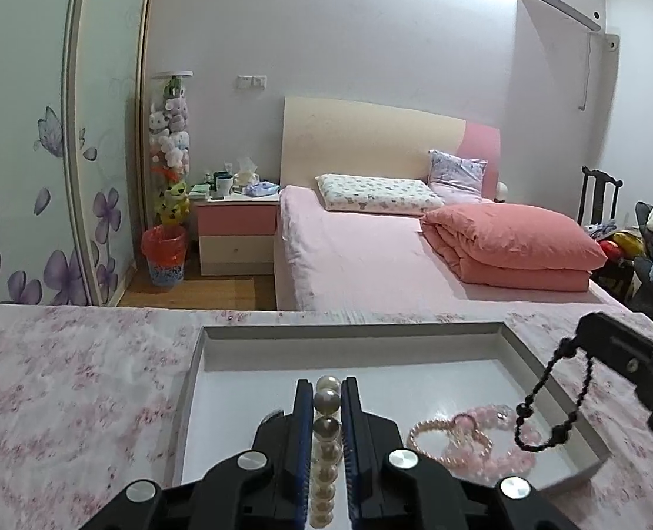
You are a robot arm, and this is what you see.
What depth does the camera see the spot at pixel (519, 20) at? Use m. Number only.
1.95
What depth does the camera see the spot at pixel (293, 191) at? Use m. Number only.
2.09
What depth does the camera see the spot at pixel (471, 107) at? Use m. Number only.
2.19
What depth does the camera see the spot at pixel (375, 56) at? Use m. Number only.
1.99
